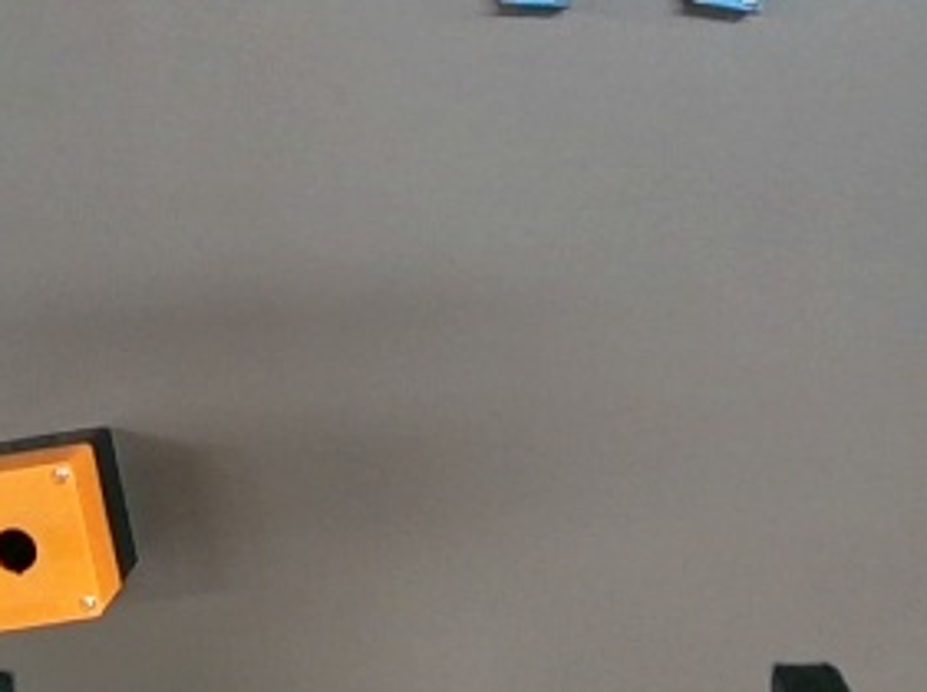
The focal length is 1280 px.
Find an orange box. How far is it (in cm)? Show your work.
Pixel: (34, 542)
Edge pixels: (14, 443), (51, 624)
Apparent size = sqrt((51 - 14)**2 + (624 - 443)**2) = 185 px
Real size ~ 8.8 cm
Distance = focal length * real size / apparent size = 1280 * 8.8 / 185 = 60.9 cm
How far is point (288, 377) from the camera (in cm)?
65.7
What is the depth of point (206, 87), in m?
0.638
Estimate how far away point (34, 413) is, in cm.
66.0
